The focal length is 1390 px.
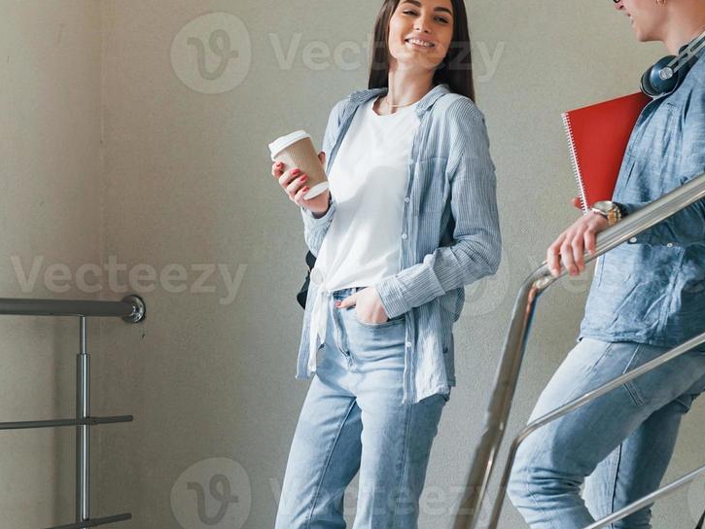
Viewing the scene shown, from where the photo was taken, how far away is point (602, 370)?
7.34 feet

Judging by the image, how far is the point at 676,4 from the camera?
2352 millimetres

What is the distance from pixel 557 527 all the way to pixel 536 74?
4.38 feet

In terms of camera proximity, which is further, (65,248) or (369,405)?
(65,248)

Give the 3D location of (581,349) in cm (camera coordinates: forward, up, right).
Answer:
(231, -14, 38)

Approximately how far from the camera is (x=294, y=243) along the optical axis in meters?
3.41

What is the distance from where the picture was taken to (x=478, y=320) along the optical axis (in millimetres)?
3280

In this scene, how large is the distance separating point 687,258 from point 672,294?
0.06 meters

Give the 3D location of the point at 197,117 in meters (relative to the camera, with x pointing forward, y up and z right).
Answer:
(3.49, 0.37, -0.39)

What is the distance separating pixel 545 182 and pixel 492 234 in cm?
67

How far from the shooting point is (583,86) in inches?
126

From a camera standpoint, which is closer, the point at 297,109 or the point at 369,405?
the point at 369,405

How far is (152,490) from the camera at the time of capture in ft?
11.4

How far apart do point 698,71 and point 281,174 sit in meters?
0.74

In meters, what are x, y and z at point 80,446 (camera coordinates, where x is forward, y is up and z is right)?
(3.35, -0.45, -0.67)

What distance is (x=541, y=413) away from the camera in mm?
2307

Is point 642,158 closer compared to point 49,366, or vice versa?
point 642,158

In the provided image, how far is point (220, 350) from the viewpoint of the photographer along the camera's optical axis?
3.46m

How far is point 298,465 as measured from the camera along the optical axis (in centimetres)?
269

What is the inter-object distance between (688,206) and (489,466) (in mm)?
715

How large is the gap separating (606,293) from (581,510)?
0.36 m
